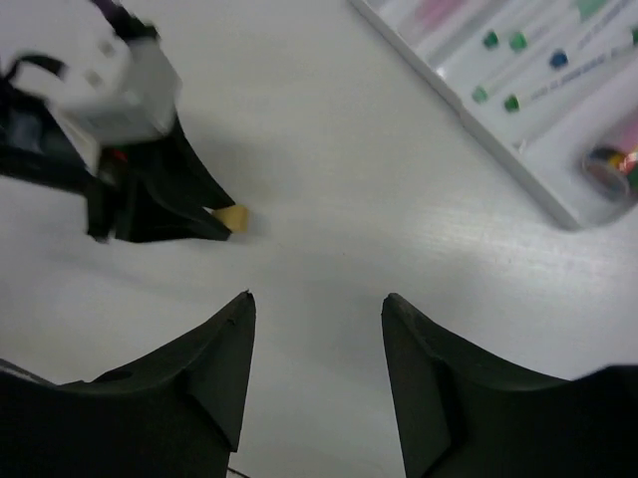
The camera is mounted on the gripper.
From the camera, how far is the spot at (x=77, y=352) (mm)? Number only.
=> 462
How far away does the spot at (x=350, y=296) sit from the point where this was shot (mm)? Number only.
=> 357
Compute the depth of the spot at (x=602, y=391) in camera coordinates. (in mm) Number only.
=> 38
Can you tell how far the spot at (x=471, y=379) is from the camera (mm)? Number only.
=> 68
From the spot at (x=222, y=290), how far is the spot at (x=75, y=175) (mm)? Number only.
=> 197
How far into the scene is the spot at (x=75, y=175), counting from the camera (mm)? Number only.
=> 228
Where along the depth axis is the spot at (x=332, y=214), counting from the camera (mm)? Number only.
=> 365
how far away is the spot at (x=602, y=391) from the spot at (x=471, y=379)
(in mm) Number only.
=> 31
